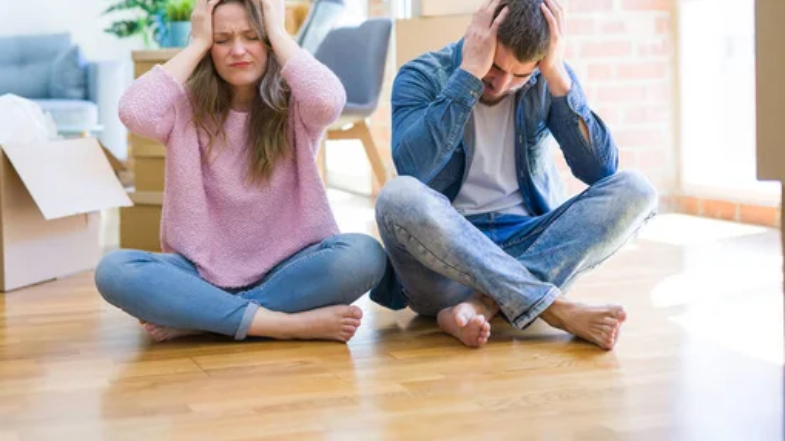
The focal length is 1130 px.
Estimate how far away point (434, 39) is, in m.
2.869
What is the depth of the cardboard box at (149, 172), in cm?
339.6
